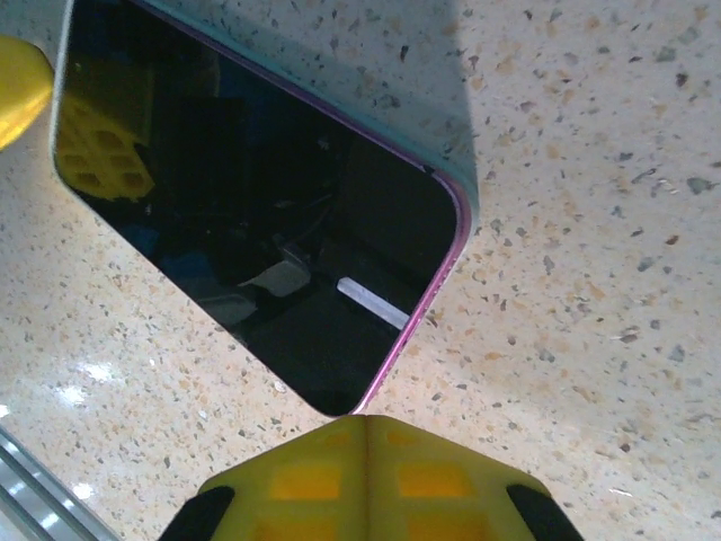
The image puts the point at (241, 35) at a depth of 12.9 centimetres.
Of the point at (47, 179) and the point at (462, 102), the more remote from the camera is the point at (47, 179).
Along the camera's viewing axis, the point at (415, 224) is 10.6 centimetres out.
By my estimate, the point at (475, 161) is 10.7 centimetres from the camera.
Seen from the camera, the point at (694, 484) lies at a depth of 9.9 centimetres.
